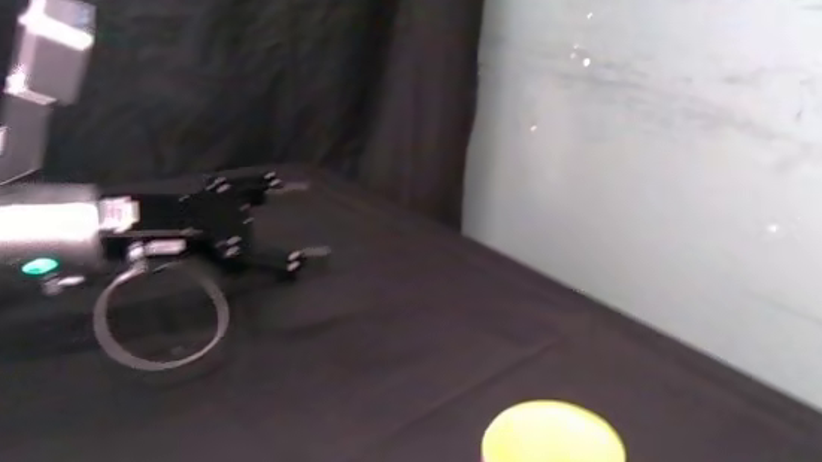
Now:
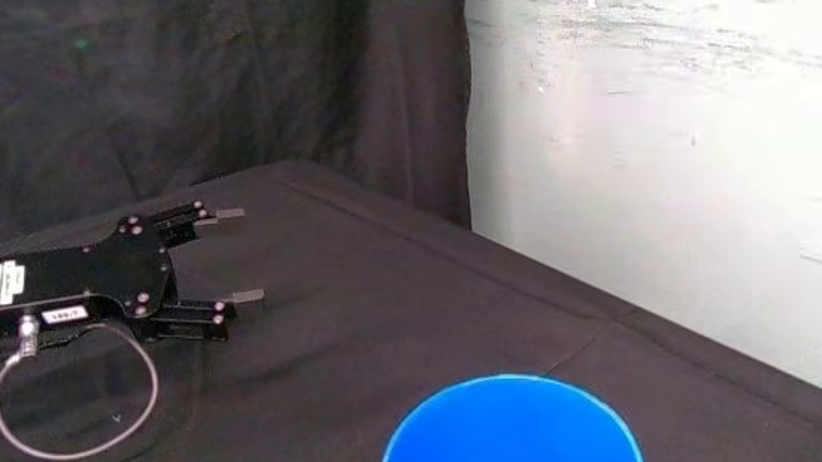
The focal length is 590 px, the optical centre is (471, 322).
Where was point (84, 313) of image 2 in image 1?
[179, 248]
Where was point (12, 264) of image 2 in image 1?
[128, 199]
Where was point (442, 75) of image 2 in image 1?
[450, 104]
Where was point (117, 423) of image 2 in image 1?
[181, 351]
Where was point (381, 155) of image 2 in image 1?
[384, 168]
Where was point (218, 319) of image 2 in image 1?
[292, 266]
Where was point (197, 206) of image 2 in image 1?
[268, 177]
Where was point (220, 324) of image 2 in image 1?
[291, 271]
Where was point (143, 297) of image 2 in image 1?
[235, 239]
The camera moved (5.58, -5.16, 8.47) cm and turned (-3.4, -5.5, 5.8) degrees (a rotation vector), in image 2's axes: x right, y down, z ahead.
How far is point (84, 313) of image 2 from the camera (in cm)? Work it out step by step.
In image 1: (179, 248)
Lens distortion: small
Without the rotation = (179, 248) rotated by (3.4, 5.5, -5.8) degrees = (237, 242)
Shift in x = 237 - 84 = 153 px
Pixels from centre = 237 - 471 = -234 px
Depth = (focal length · move right - pixels from centre · move ahead) / shift = (590 · 5.58 - (-234) · 8.47) / 153 = (3292.2 - (-1981.98)) / 153 = 5274.18 / 153 = 34.5 cm
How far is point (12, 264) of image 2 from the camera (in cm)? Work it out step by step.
In image 1: (128, 199)
Lens distortion: small
Without the rotation = (128, 199) rotated by (3.4, 5.5, -5.8) degrees = (185, 201)
Shift in x = 185 - 12 = 173 px
Pixels from centre = 185 - 471 = -286 px
Depth = (focal length · move right - pixels from centre · move ahead) / shift = (590 · 5.58 - (-286) · 8.47) / 173 = (3292.2 - (-2422.42)) / 173 = 5714.62 / 173 = 33.0 cm
